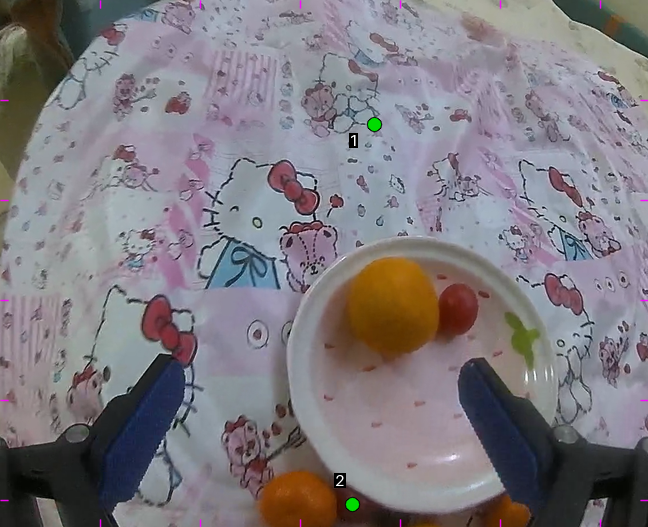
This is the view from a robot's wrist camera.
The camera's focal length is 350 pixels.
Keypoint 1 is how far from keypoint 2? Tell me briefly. Roughly 33.2 cm.
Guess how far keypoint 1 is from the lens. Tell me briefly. About 34.1 cm from the camera.
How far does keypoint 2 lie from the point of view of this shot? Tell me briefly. Estimated at 16.8 cm.
